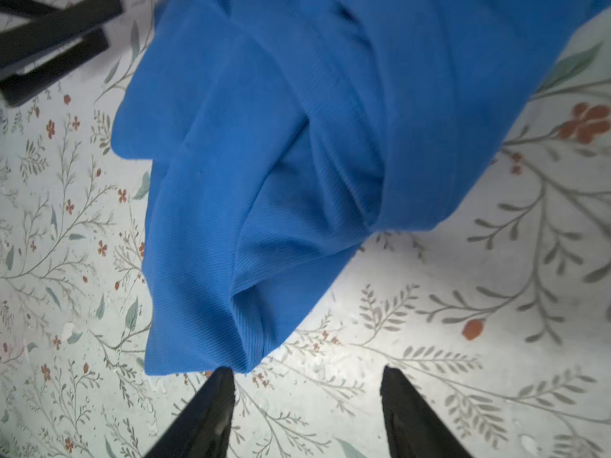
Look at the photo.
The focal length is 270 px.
The way the blue cloth at (319,121) must go, vertically in the frame, to land at the floral table cover at (526,309) is down.
In this photo, the way the blue cloth at (319,121) must go, left or right, to reach the floral table cover at (526,309) is right.
